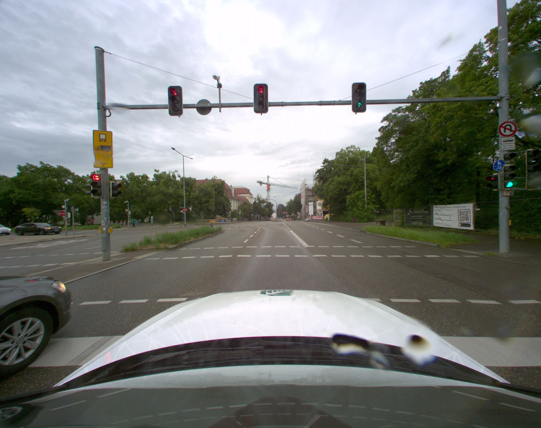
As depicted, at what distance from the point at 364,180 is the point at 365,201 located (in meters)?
4.54

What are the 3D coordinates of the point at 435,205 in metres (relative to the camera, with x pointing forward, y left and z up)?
(16.62, -13.20, 0.57)

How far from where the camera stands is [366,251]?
27.3 feet

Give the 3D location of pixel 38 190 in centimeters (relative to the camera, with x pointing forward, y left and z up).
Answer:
(3980, 4642, 431)

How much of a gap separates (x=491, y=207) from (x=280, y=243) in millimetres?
16287

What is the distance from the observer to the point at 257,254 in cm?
769

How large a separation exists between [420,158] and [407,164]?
128 inches

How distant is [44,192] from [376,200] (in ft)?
228

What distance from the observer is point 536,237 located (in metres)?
9.86

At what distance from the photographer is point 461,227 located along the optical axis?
1428 centimetres

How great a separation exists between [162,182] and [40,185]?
68.5 ft

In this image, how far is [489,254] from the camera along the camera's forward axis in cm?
756

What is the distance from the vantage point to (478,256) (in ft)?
23.7

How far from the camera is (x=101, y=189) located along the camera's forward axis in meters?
50.6

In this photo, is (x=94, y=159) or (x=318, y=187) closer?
(x=94, y=159)

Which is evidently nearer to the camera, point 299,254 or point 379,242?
point 299,254

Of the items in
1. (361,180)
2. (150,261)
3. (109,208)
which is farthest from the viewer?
(109,208)

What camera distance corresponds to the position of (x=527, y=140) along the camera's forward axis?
9938mm

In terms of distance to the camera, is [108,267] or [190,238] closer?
[108,267]

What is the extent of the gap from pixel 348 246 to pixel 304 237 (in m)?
4.09

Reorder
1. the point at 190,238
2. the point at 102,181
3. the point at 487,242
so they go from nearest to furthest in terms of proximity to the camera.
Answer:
the point at 487,242 → the point at 190,238 → the point at 102,181

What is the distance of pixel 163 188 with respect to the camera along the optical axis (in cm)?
4928

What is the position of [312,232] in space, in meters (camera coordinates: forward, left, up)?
(17.01, -3.20, -1.67)
